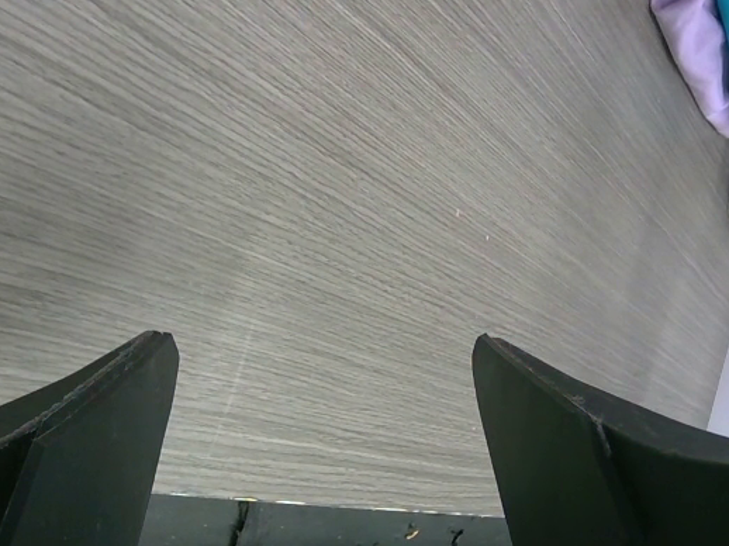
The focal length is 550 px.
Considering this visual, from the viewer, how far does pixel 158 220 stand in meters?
0.201

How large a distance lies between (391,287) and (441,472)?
133 mm

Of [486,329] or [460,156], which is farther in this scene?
[486,329]

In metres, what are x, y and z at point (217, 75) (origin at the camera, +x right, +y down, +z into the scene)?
(-0.056, -0.076, 0.209)

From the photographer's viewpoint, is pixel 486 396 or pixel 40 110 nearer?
pixel 486 396

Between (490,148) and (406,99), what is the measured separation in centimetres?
7.7

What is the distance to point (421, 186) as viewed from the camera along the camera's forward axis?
297 millimetres

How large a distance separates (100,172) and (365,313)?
0.468 feet

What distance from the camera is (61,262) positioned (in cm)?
18.0

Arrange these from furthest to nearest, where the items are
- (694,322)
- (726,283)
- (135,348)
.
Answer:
1. (726,283)
2. (694,322)
3. (135,348)

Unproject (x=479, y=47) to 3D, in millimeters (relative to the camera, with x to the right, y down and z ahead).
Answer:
(64, -127, 314)

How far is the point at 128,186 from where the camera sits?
0.192 metres

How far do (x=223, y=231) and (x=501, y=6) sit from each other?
219 mm

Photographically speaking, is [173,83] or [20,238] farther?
[173,83]

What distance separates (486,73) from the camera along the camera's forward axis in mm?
322

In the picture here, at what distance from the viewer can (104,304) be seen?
0.191 metres

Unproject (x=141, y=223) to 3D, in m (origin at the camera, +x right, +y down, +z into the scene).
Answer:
(-0.081, -0.018, 0.196)

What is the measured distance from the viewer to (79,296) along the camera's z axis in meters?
0.185

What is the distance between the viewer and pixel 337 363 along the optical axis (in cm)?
27.2

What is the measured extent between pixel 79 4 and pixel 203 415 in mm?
156

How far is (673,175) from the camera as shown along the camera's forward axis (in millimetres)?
536

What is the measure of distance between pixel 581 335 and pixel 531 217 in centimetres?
13.3

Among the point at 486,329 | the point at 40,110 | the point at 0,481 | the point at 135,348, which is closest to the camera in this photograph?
the point at 0,481
